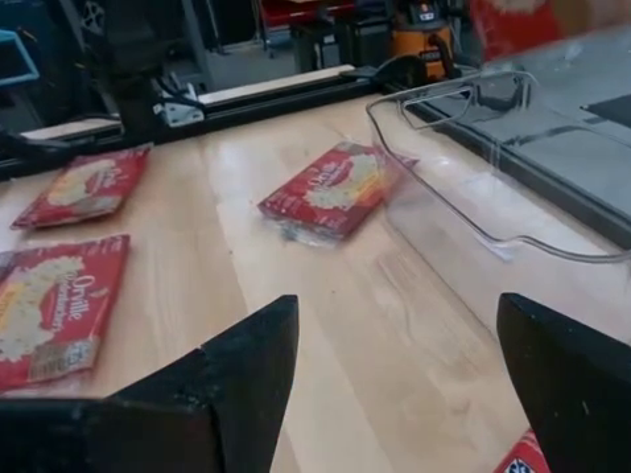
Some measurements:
What's the forward offset of the popcorn bag @ 519,23 from the fingertips along the tool axis?
a) 8.0 in
b) 11.4 in
a) 8.0 in
What's the forward offset of the red Orville packet @ 29,342 from the fingertips along the tool axis?
a) 6.3 in
b) 3.3 in
c) 0.9 in
d) 1.8 in
a) 6.3 in
Whether the popcorn bag @ 519,23 is to the gripper's right.
a) Yes
b) No
a) Yes
What is the two-direction offset between the gripper axis and the red Orville packet @ 29,342?
a) 9.6 in right, then 4.8 in up
b) 9.6 in right, then 4.8 in down
c) 9.6 in left, then 4.8 in up
d) 9.6 in left, then 4.8 in down
d) 9.6 in left, then 4.8 in down
